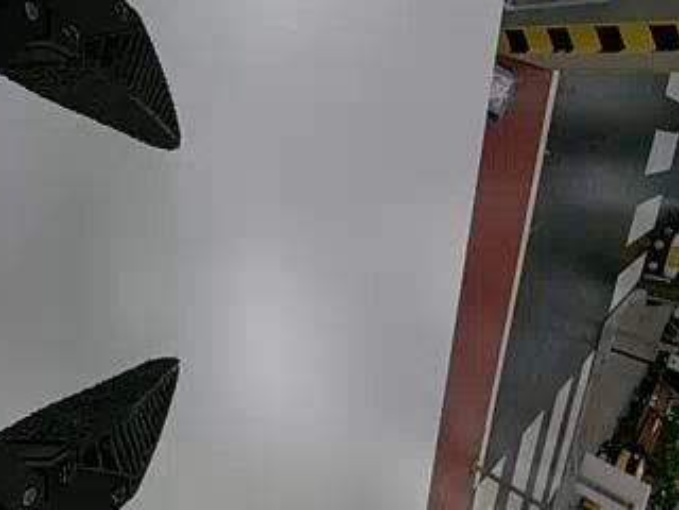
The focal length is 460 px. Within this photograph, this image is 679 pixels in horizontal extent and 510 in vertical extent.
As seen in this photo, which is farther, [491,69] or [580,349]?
[580,349]

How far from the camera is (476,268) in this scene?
2609mm

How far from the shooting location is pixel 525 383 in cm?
388.5

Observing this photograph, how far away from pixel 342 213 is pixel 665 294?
858.3 cm

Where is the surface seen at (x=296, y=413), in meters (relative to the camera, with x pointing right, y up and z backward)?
(-0.040, -0.147, -0.428)

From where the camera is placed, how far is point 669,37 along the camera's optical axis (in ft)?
5.270

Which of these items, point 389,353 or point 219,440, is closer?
point 219,440

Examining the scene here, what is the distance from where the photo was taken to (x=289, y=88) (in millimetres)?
332

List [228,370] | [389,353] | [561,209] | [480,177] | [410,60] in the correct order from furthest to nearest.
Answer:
[561,209]
[480,177]
[389,353]
[410,60]
[228,370]

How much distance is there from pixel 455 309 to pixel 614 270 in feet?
19.328

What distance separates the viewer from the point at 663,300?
722.7cm

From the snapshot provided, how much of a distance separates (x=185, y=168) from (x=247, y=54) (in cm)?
8.6

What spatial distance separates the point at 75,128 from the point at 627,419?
37.514 feet

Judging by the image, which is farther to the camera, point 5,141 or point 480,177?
point 480,177

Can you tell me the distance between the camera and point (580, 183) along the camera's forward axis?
3660 mm

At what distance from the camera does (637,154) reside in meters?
4.877

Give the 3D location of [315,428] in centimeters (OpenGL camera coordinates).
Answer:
(-2.4, -17.1, -45.6)

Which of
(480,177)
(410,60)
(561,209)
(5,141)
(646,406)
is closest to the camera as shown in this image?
(5,141)

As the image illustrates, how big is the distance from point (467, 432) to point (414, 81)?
3.189m

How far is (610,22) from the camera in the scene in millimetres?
1701

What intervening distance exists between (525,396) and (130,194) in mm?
4293

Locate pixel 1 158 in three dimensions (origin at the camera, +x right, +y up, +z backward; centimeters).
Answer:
(-16.1, 4.6, -22.3)

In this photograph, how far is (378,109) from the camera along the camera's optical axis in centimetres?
40.6
